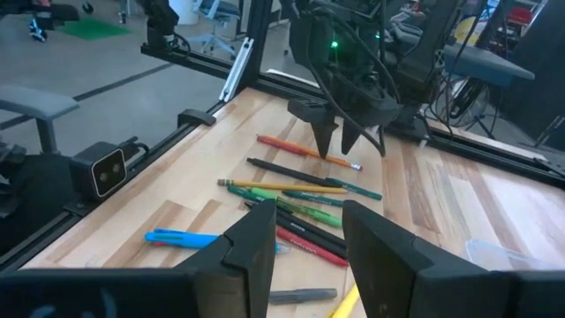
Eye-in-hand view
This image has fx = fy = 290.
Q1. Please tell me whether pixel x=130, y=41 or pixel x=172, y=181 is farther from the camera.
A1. pixel x=130, y=41

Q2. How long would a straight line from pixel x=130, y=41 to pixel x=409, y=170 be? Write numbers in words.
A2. three thousand seven hundred fifty-one millimetres

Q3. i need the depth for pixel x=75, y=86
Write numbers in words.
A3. two thousand two hundred forty-three millimetres

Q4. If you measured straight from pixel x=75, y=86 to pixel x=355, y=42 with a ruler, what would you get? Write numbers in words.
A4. two thousand five hundred ninety-six millimetres

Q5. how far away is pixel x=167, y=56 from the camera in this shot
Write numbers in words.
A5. seven hundred eighteen millimetres

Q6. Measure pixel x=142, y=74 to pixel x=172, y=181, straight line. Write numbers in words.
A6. two thousand seven hundred forty-two millimetres

